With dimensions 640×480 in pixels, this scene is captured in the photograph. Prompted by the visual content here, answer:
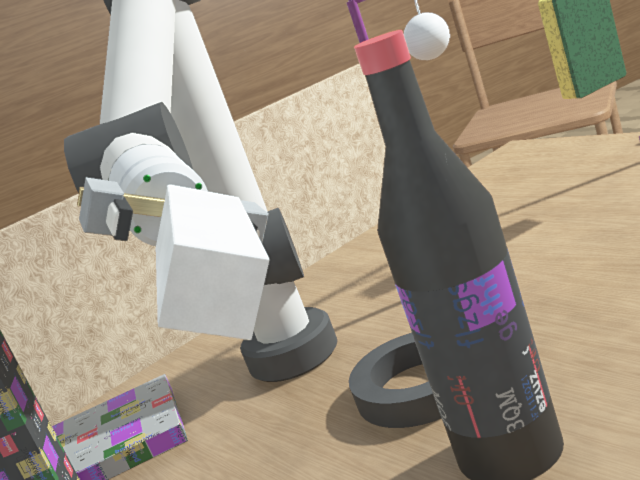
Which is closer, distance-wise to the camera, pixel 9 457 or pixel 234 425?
pixel 9 457

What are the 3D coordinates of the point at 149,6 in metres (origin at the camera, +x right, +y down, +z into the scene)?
(-0.148, -0.203, 0.680)

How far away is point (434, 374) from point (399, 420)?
0.125 meters

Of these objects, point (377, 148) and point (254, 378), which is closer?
point (254, 378)

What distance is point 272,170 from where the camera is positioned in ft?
4.281

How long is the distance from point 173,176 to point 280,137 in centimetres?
82.1

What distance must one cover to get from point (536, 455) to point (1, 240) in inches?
31.45

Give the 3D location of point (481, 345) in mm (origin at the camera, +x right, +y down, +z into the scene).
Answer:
(101, 66, 487)

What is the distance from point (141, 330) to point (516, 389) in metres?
0.788

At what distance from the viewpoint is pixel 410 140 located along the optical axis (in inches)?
18.45

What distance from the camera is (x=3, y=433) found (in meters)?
0.615

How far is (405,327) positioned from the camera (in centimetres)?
79.1

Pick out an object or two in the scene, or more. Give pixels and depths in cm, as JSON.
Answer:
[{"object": "ball", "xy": [426, 36], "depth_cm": 78.1}, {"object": "box", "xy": [123, 431], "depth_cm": 74.6}]

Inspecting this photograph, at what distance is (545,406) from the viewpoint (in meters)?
0.518

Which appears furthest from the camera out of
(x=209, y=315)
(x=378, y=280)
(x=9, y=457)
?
(x=378, y=280)

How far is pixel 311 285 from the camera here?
39.03 inches

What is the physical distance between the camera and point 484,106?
255.8cm

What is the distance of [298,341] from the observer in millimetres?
763
